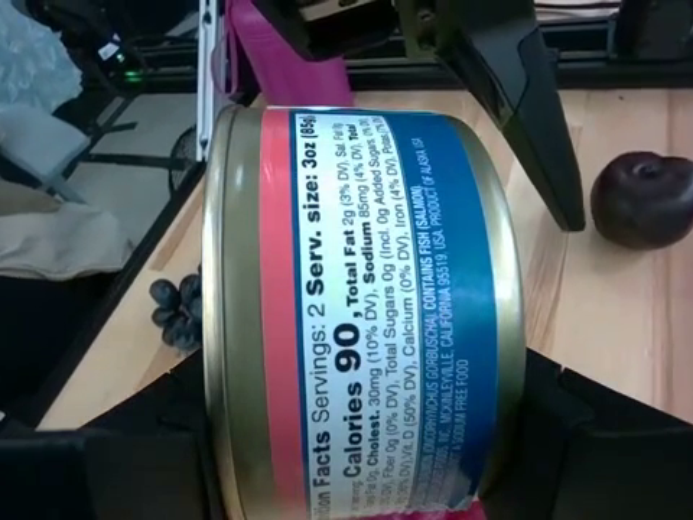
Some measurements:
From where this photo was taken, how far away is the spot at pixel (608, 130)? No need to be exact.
14 inches
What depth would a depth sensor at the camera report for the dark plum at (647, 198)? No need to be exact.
11 inches
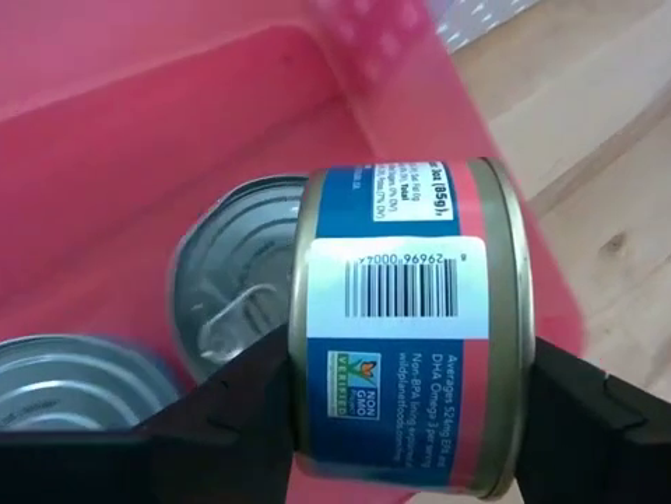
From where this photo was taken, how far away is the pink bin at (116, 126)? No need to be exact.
7 inches
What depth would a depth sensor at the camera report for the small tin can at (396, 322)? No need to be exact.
3 inches
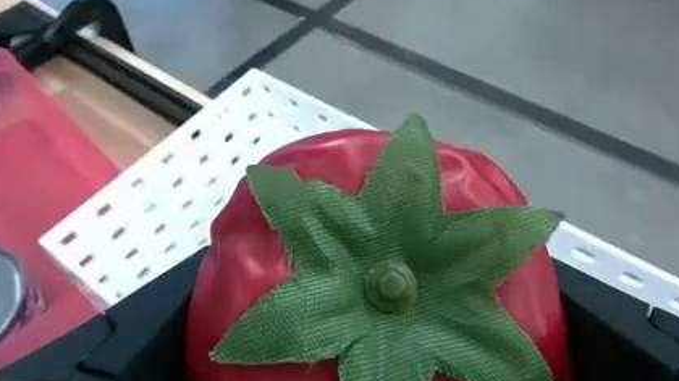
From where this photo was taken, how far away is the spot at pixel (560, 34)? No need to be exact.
75 inches
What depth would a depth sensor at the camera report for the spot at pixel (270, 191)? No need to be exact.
3 inches
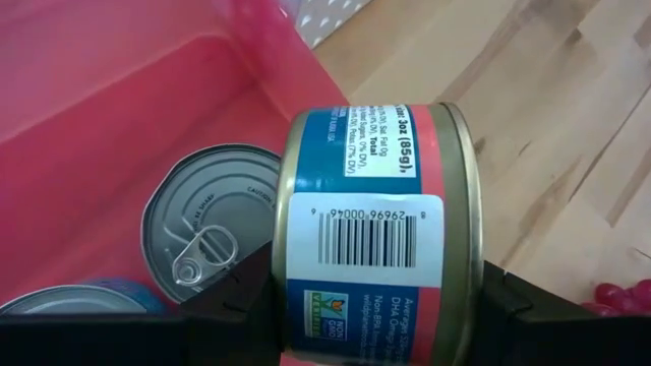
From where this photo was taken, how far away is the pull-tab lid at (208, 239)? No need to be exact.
6 inches
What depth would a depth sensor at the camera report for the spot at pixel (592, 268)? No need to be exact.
10 inches
